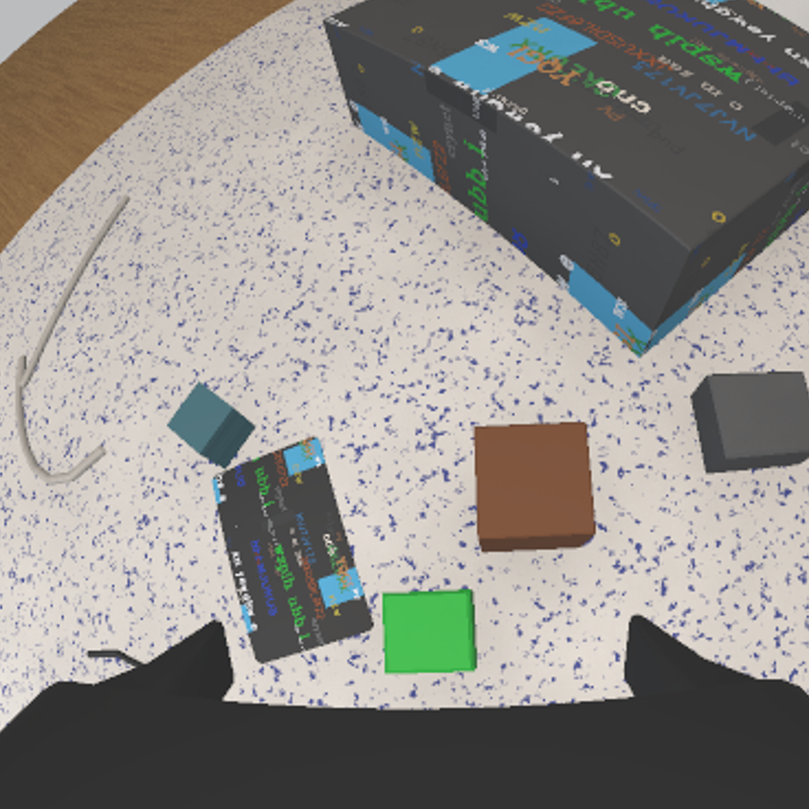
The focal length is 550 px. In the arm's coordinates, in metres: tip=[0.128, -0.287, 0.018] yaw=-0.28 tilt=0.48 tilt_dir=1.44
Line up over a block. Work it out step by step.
Block: pixel (429, 632)
Where the gripper would land: (449, 643)
Gap right in the image ≈ -0.007 m
Gap up in the image ≈ 0.004 m
Image right, in the arm's axes = (cos(yaw), sin(yaw)) = (cos(-0.28), sin(-0.28)) = (0.961, -0.276)
Image up, in the arm's axes = (-sin(yaw), cos(yaw)) = (0.276, 0.961)
Move = gap right × image right + gap up × image up = -0.007 × (0.961, -0.276) + 0.004 × (0.276, 0.961) = (-0.006, 0.006) m
Goal = tip + move = (0.128, -0.287) + (-0.006, 0.006) = (0.122, -0.281) m
Length of the move = √((-0.006)² + 0.006²) = 0.008 m
Lined up already (within 0.02 m)? 0.008 < 0.02, so yes
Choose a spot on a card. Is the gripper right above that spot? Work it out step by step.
Card: pixel (289, 552)
Where the gripper would land: (449, 643)
Gap right in the image ≈ -0.068 m
Gap up in the image ≈ 0.035 m
Image right, in the arm's axes = (cos(yaw), sin(yaw)) = (cos(-0.28), sin(-0.28)) = (0.961, -0.276)
Image up, in the arm's axes = (-sin(yaw), cos(yaw)) = (0.276, 0.961)
Move = gap right × image right + gap up × image up = -0.068 × (0.961, -0.276) + 0.035 × (0.276, 0.961) = (-0.056, 0.052) m
Goal = tip + move = (0.128, -0.287) + (-0.056, 0.052) = (0.072, -0.235) m
Length of the move = √((-0.056)² + 0.052²) = 0.076 m
Lined up (within 0.02 m)? 0.076 ≥ 0.02, so no
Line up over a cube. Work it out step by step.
Cube: pixel (533, 486)
Where the gripper would land: (449, 643)
Gap right in the image ≈ 0.030 m
Gap up in the image ≈ 0.050 m
Image right, in the arm's axes = (cos(yaw), sin(yaw)) = (cos(-0.28), sin(-0.28)) = (0.961, -0.276)
Image up, in the arm's axes = (-sin(yaw), cos(yaw)) = (0.276, 0.961)
Move = gap right × image right + gap up × image up = 0.030 × (0.961, -0.276) + 0.050 × (0.276, 0.961) = (0.043, 0.040) m
Goal = tip + move = (0.128, -0.287) + (0.043, 0.040) = (0.171, -0.247) m
Length of the move = √(0.043² + 0.040²) = 0.059 m
Lined up already (within 0.02 m)? 0.059 ≥ 0.02, so no
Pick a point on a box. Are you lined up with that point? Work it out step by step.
Box: pixel (610, 119)
Where the gripper would land: (449, 643)
Gap right in the image ≈ 0.068 m
Gap up in the image ≈ 0.180 m
Image right, in the arm's axes = (cos(yaw), sin(yaw)) = (cos(-0.28), sin(-0.28)) = (0.961, -0.276)
Image up, in the arm's axes = (-sin(yaw), cos(yaw)) = (0.276, 0.961)
Move = gap right × image right + gap up × image up = 0.068 × (0.961, -0.276) + 0.180 × (0.276, 0.961) = (0.115, 0.154) m
Goal = tip + move = (0.128, -0.287) + (0.115, 0.154) = (0.243, -0.133) m
Length of the move = √(0.115² + 0.154²) = 0.192 m
Lined up (within 0.02 m)? 0.192 ≥ 0.02, so no
